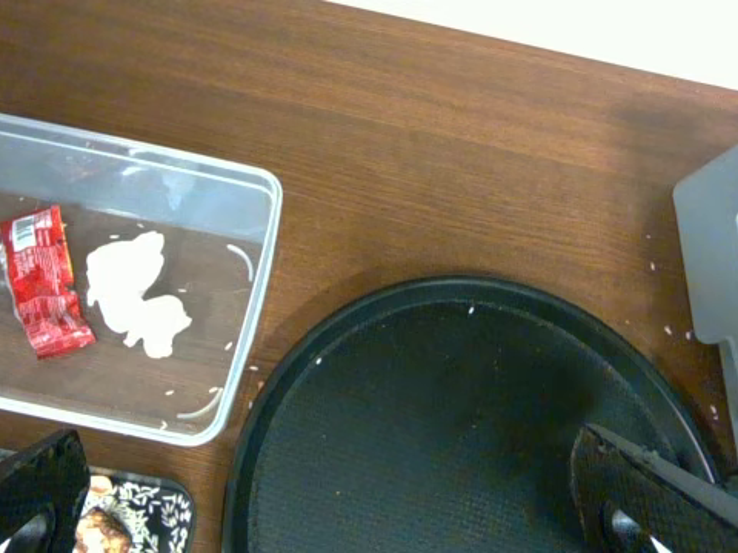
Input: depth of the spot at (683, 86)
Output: From where the picture was taken, the spot at (683, 86) is about 0.565 meters away.
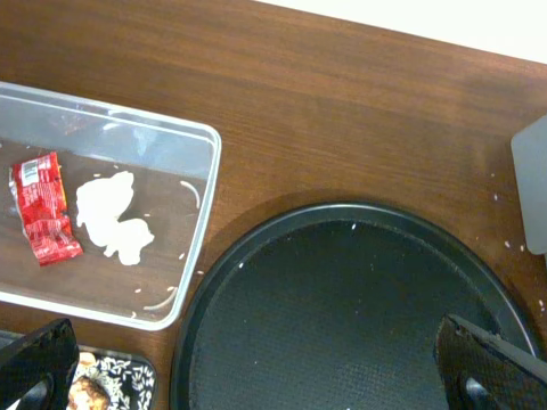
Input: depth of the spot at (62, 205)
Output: From where the picture was taken, the spot at (62, 205) is about 0.386 meters away.
